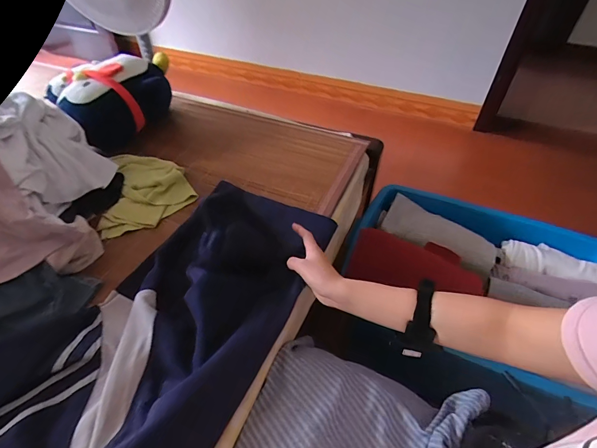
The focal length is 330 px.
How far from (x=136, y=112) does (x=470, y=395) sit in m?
0.868

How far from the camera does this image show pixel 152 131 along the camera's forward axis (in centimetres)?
82.4

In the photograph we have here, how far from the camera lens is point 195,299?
47.1 cm

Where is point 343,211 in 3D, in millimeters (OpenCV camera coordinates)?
(95, -26, 689)

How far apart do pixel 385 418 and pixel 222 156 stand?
0.637m

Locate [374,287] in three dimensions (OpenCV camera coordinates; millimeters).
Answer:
(106, 88, 460)

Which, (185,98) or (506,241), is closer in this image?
(506,241)

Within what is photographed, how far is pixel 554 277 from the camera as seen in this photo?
2.543ft

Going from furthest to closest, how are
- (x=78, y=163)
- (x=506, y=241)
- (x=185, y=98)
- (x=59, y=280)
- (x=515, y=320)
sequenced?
(x=185, y=98)
(x=506, y=241)
(x=78, y=163)
(x=59, y=280)
(x=515, y=320)

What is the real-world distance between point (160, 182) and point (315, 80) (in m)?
1.460

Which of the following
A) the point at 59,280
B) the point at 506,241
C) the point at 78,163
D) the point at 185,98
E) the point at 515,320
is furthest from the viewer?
the point at 185,98

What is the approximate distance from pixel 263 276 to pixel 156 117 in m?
0.560

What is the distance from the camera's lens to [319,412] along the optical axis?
42.8cm

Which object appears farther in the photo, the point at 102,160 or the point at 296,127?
the point at 296,127

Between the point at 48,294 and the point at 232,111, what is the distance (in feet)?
2.084

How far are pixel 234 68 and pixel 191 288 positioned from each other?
73.70 inches

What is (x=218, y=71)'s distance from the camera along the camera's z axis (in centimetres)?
207.4

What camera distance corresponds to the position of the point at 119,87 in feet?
2.403

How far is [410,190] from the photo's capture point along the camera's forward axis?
927 mm

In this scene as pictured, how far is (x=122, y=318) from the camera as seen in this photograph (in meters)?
0.491

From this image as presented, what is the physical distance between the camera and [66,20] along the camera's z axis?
85.09 inches

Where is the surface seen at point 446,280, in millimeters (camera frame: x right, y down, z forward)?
(324, 125, 723)

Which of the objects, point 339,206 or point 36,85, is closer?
point 339,206
